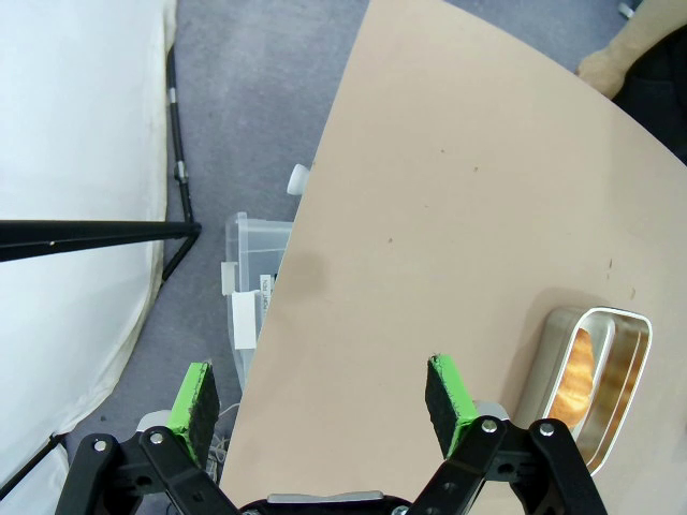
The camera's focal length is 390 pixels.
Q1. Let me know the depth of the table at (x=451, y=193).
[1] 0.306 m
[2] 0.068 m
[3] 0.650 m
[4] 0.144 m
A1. 1

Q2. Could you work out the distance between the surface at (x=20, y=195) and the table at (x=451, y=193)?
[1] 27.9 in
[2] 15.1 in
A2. 1

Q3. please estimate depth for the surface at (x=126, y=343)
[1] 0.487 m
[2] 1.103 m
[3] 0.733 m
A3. 2

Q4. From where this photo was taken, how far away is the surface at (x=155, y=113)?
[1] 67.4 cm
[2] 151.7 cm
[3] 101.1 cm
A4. 3

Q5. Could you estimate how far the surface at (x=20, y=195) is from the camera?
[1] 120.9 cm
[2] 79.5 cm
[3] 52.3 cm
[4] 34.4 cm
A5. 3

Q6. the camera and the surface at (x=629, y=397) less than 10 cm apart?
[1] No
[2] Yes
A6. 1

